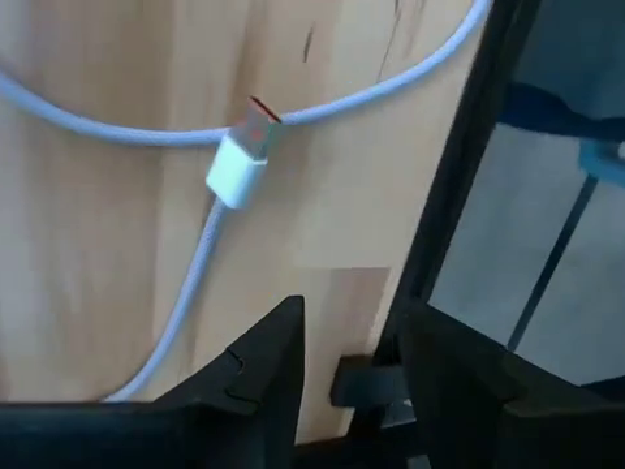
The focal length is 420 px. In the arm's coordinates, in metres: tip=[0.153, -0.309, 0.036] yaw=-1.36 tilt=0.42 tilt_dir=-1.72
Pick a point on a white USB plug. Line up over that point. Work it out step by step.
White USB plug: pixel (241, 163)
Where the gripper would land: (286, 230)
Gap right in the picture ≈ -0.015 m
Gap up in the picture ≈ 0.029 m
Picture right, in the arm's axes = (cos(yaw), sin(yaw)) = (cos(-1.36), sin(-1.36)) = (0.209, -0.978)
Picture up, in the arm's axes = (-sin(yaw), cos(yaw)) = (0.978, 0.209)
Move = gap right × picture right + gap up × picture up = -0.015 × (0.209, -0.978) + 0.029 × (0.978, 0.209) = (0.025, 0.021) m
New position = tip + move = (0.153, -0.309) + (0.025, 0.021) = (0.178, -0.288) m
Length of the move = √(0.025² + 0.021²) = 0.033 m
Already lined up (within 0.02 m)? 0.033 ≥ 0.02, so no
